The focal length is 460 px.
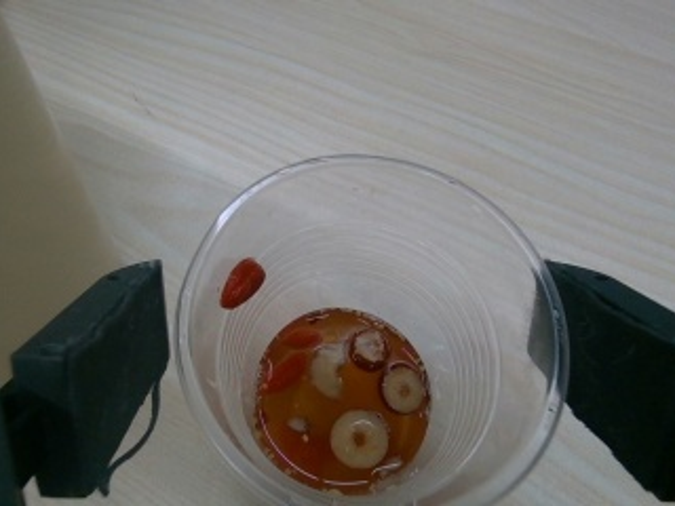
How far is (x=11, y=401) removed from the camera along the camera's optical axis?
0.195 feet

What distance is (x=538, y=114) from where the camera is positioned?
248 millimetres

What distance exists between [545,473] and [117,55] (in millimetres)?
288

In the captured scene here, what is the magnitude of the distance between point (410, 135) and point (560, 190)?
0.246 feet

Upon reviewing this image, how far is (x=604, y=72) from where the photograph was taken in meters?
0.269

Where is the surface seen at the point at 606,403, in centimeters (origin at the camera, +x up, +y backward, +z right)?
(-2.5, -7.9, 4.5)

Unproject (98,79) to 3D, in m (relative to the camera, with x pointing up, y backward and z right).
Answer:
(0.096, -0.243, -0.132)

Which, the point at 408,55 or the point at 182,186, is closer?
the point at 182,186

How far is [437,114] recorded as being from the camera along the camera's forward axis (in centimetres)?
24.3

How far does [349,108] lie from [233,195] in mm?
80

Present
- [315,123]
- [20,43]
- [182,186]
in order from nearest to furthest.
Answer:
[182,186], [315,123], [20,43]

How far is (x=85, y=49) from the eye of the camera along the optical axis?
255 millimetres

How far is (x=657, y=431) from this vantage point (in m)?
0.069

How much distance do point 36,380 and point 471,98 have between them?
24.5 centimetres

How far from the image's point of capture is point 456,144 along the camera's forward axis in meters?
0.233

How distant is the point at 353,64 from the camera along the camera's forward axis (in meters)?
0.261

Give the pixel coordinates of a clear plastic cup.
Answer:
(372,340)

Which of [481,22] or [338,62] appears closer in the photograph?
[338,62]
